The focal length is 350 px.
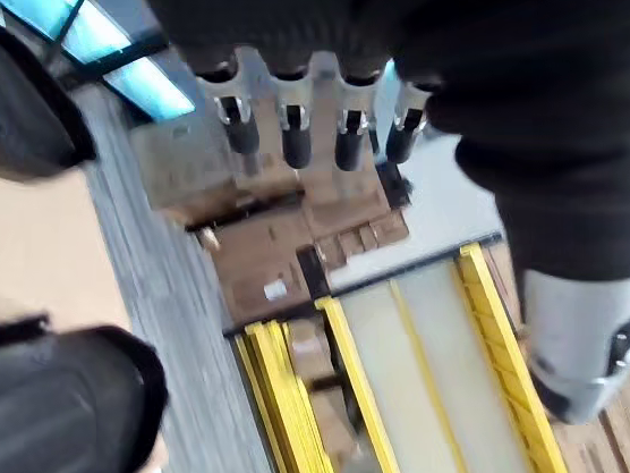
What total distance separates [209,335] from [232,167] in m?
0.685

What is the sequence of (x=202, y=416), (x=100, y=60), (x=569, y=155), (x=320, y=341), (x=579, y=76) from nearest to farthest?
1. (x=579, y=76)
2. (x=569, y=155)
3. (x=100, y=60)
4. (x=202, y=416)
5. (x=320, y=341)

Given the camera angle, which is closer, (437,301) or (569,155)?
(569,155)

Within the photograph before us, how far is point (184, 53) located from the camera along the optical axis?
9.0cm

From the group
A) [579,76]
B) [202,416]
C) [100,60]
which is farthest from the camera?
[202,416]

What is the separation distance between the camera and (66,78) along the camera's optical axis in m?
0.770

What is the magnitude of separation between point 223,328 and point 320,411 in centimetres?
56.5

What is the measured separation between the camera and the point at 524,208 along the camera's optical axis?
0.098 m

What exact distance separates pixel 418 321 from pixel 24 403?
178.6 centimetres

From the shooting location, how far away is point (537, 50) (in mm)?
60

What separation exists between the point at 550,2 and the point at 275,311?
5.148 feet

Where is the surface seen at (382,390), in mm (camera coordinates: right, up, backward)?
(362, -821, -1809)

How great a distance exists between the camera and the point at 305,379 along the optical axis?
152.1cm

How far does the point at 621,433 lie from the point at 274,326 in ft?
5.390

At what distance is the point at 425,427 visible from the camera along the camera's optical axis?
177.3cm

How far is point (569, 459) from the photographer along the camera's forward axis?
150.4cm

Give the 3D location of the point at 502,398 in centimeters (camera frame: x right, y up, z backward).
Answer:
(96.7, -83.5, -173.8)

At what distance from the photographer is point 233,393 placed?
1.438 m

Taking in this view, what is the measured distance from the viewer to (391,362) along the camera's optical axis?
1.819 metres

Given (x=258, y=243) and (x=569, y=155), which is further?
(x=258, y=243)

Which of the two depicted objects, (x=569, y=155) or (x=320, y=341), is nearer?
(x=569, y=155)

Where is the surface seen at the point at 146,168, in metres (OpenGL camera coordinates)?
(-0.637, 0.255, -1.389)

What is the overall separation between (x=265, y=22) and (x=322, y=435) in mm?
1689
